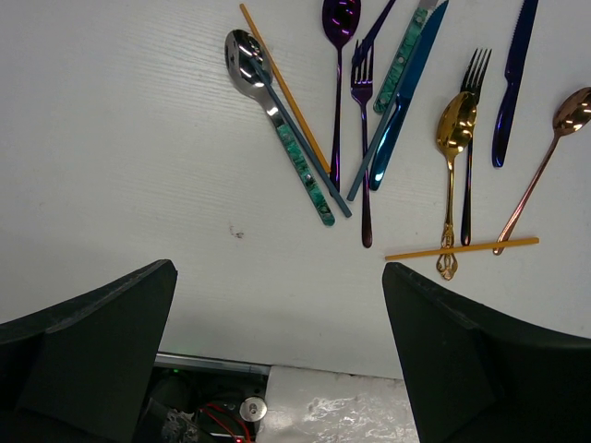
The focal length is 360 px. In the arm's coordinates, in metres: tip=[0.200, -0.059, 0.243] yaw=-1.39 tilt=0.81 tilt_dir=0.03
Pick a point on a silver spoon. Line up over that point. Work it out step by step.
Silver spoon: pixel (243, 46)
Where the gripper would land: (252, 225)
Gap right in the image ≈ -0.010 m
Gap up in the image ≈ 0.169 m
Image right, in the arm's axes = (cos(yaw), sin(yaw)) = (cos(-1.39), sin(-1.39)) = (0.180, -0.984)
Image up, in the arm's axes = (-sin(yaw), cos(yaw)) = (0.984, 0.180)
Move = gap right · image right + gap up · image up = -0.010 · (0.180, -0.984) + 0.169 · (0.984, 0.180) = (0.164, 0.040) m
Target = tip + move = (0.200, -0.059) + (0.164, 0.040) = (0.364, -0.019) m
Distance to move = √(0.164² + 0.040²) = 0.169 m
Lined up to begin with (within 0.02 m)? 0.169 ≥ 0.02, so no
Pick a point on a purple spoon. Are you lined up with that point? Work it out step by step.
Purple spoon: pixel (342, 17)
Where the gripper would land: (252, 225)
Gap right in the image ≈ 0.085 m
Gap up in the image ≈ 0.204 m
Image right, in the arm's axes = (cos(yaw), sin(yaw)) = (cos(-1.39), sin(-1.39)) = (0.180, -0.984)
Image up, in the arm's axes = (-sin(yaw), cos(yaw)) = (0.984, 0.180)
Move = gap right · image right + gap up · image up = 0.085 · (0.180, -0.984) + 0.204 · (0.984, 0.180) = (0.216, -0.047) m
Target = tip + move = (0.200, -0.059) + (0.216, -0.047) = (0.416, -0.106) m
Distance to move = √(0.216² + (-0.047)²) = 0.221 m
Lined up (within 0.02 m)? 0.221 ≥ 0.02, so no
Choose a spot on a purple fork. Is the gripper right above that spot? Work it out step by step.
Purple fork: pixel (362, 73)
Where the gripper would land: (252, 225)
Gap right in the image ≈ 0.113 m
Gap up in the image ≈ 0.159 m
Image right, in the arm's axes = (cos(yaw), sin(yaw)) = (cos(-1.39), sin(-1.39)) = (0.180, -0.984)
Image up, in the arm's axes = (-sin(yaw), cos(yaw)) = (0.984, 0.180)
Move = gap right · image right + gap up · image up = 0.113 · (0.180, -0.984) + 0.159 · (0.984, 0.180) = (0.177, -0.083) m
Target = tip + move = (0.200, -0.059) + (0.177, -0.083) = (0.377, -0.142) m
Distance to move = √(0.177² + (-0.083)²) = 0.195 m
Lined up (within 0.02 m)? 0.195 ≥ 0.02, so no
